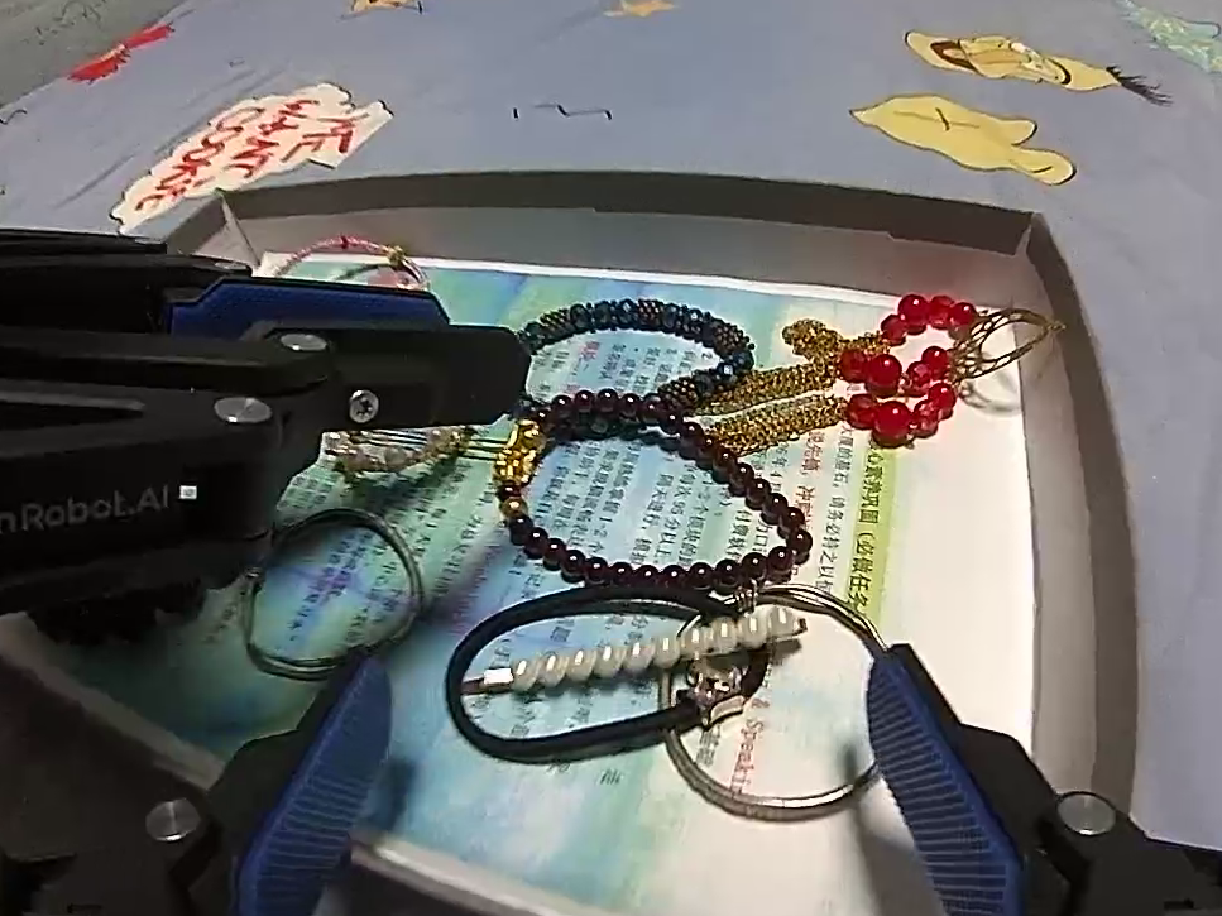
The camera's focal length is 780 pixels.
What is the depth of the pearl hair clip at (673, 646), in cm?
15.5
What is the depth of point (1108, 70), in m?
0.356
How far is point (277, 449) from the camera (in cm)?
8.6
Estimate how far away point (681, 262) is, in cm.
23.1
